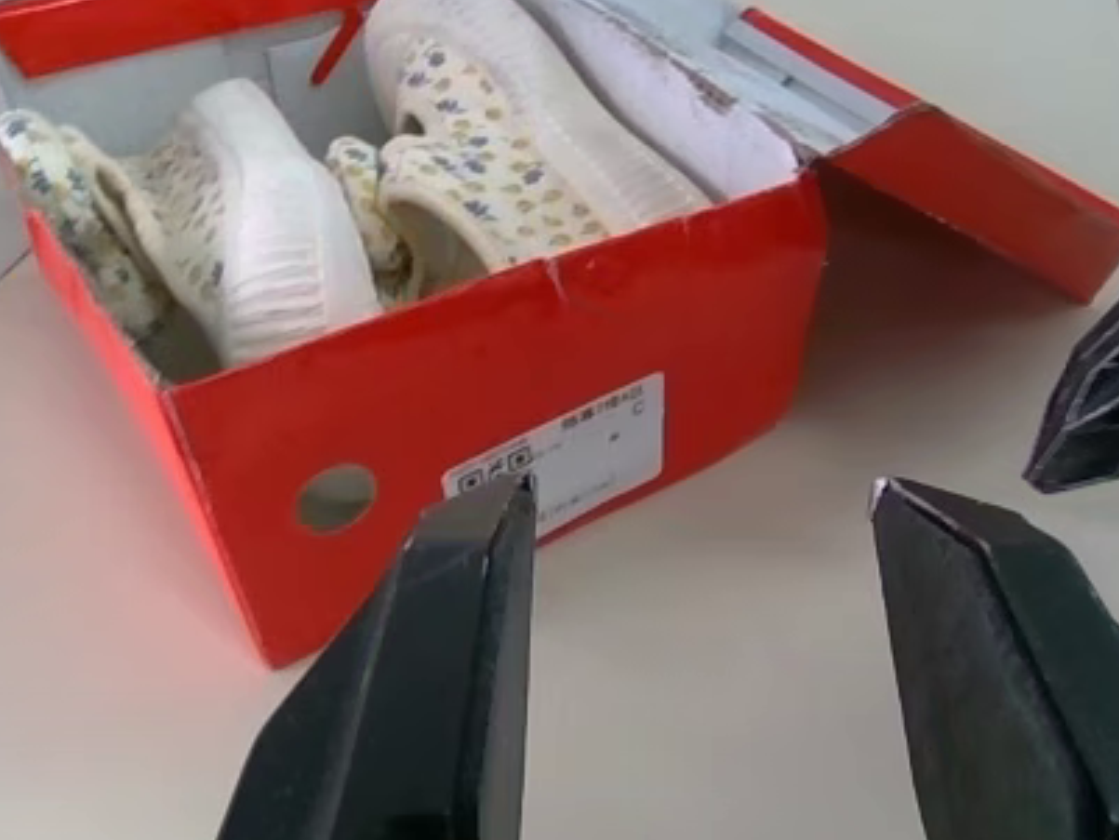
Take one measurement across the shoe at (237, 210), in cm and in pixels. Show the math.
Real size: about 5.2 cm
Endpoints: (130, 253), (330, 174)
Size in the image = sqrt((330 - 130)^2 + (253 - 174)^2) = 215 px
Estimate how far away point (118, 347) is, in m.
0.205
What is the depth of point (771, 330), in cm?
25.1
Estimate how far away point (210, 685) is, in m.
0.220
